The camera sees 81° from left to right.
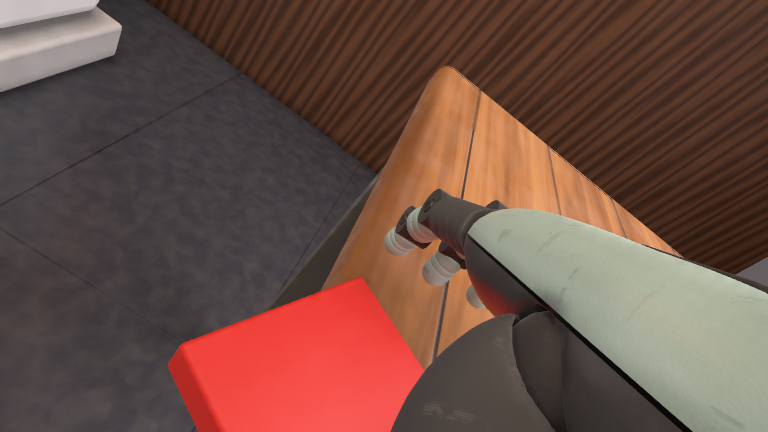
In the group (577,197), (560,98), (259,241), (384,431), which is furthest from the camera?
(560,98)

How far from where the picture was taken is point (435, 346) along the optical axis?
0.230 m

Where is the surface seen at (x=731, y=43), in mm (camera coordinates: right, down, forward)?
(1076, -534, 1391)

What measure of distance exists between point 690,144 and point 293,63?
1.478 meters

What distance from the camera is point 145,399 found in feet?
2.896

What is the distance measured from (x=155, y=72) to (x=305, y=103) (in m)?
0.550

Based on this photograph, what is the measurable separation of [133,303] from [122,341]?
9.1cm

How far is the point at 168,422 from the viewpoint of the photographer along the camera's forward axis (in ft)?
2.889

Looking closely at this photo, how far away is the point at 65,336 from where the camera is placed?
87.2cm

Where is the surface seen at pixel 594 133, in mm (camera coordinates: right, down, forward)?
(764, -299, 1630)

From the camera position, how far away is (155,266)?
1.072 m

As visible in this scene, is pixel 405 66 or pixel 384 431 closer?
pixel 384 431

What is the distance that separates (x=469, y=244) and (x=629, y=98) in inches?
66.78

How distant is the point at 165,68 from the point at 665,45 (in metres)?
1.663

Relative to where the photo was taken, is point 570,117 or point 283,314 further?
point 570,117

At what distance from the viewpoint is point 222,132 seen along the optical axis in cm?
152.0

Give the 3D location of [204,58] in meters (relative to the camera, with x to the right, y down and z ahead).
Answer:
(-0.693, -0.608, 1.733)

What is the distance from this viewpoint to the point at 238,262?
1219 mm

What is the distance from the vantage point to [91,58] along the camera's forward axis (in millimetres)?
1347

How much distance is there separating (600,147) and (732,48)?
46.9 cm

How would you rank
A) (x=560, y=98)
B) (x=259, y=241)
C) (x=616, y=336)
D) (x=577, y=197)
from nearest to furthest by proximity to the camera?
(x=616, y=336), (x=577, y=197), (x=259, y=241), (x=560, y=98)

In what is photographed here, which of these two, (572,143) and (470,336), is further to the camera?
(572,143)

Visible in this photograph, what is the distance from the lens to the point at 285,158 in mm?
1629
